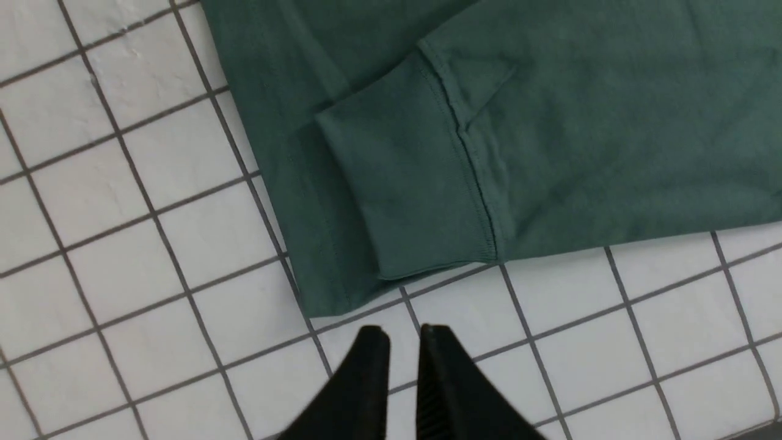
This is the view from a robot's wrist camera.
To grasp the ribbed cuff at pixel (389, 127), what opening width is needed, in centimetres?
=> 6 centimetres.
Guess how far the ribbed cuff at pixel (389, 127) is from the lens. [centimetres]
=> 26 centimetres.
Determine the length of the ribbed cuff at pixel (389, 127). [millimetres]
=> 93 millimetres.
